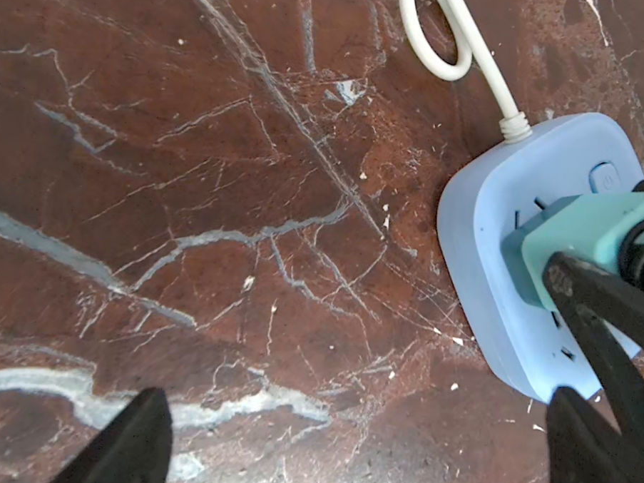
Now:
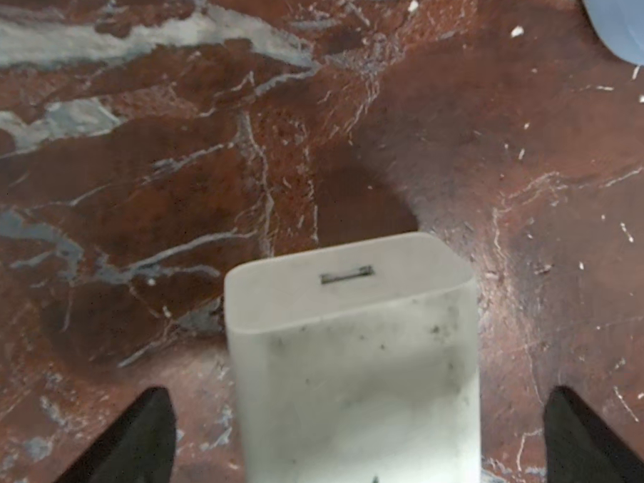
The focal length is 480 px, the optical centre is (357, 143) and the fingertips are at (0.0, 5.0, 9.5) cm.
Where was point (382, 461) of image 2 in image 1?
out of view
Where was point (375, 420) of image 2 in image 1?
out of view
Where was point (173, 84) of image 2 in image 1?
[241, 439]
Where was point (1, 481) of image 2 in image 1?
out of view
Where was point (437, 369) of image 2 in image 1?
out of view
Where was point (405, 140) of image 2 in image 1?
[383, 468]
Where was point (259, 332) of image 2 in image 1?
out of view
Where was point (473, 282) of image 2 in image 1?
out of view
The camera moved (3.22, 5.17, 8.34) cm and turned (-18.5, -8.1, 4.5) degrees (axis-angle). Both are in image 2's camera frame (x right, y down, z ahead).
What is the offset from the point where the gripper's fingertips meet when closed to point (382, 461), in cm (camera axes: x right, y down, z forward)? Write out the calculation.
Same point in image 1: out of view, so can't triangulate
Depth ~ 10.3 cm
Right of the camera ~ 0.5 cm
Down from the camera ~ 6.4 cm
From the fingertips = (right, down, depth) - fingertips = (0.5, 6.4, 10.3) - (0.0, 5.0, 9.5) = (0.5, 1.4, 0.8) cm
Between the fingers? maybe
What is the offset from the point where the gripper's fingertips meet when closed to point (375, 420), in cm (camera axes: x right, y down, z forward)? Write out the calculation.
Same point in image 1: out of view, so can't triangulate
Depth ~ 10.1 cm
Right of the camera ~ 0.4 cm
Down from the camera ~ 5.5 cm
From the fingertips = (right, down, depth) - fingertips = (0.4, 5.5, 10.1) - (0.0, 5.0, 9.5) = (0.4, 0.5, 0.6) cm
Between the fingers? yes
